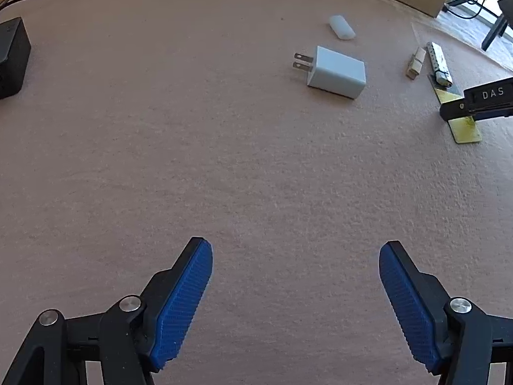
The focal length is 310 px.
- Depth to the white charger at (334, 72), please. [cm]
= 24.5
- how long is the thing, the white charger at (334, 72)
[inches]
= 2.5
